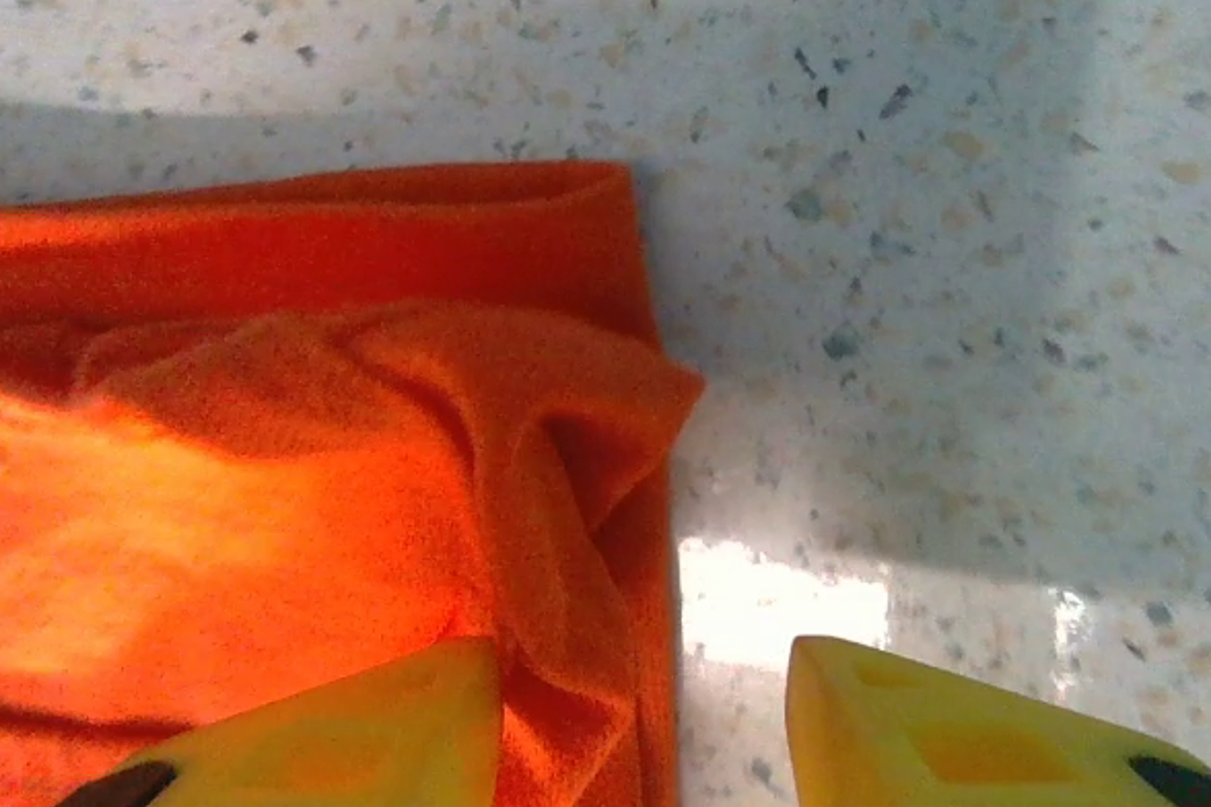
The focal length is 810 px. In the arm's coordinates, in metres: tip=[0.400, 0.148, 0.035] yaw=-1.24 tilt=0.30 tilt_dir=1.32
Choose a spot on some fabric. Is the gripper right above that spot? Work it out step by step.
Fabric: pixel (309, 431)
Where the gripper would land: (676, 593)
Error right in the image: about -0.044 m
Error up in the image: about 0.025 m
Image right, in the arm's axes = (cos(yaw), sin(yaw)) = (cos(-1.24), sin(-1.24)) = (0.325, -0.946)
Image up, in the arm's axes = (-sin(yaw), cos(yaw)) = (0.946, 0.325)
Move = error right * image right + error up * image up = -0.044 * (0.325, -0.946) + 0.025 * (0.946, 0.325) = (0.009, 0.050) m
Target = tip + move = (0.400, 0.148) + (0.009, 0.050) = (0.409, 0.198) m
Distance to move = sqrt(0.009^2 + 0.050^2) = 0.051 m
Lined up (within 0.02 m)? 0.051 >= 0.02, so no
